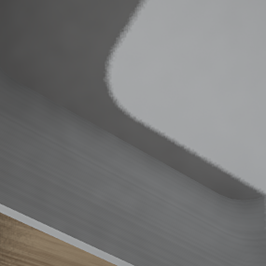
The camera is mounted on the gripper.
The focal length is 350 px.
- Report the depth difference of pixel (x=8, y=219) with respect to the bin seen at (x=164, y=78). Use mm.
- Pixel (x=8, y=219) is 55 mm farther back.
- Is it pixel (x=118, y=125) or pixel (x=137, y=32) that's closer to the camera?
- Pixel (x=137, y=32).
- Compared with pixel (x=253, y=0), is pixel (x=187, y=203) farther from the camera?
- yes
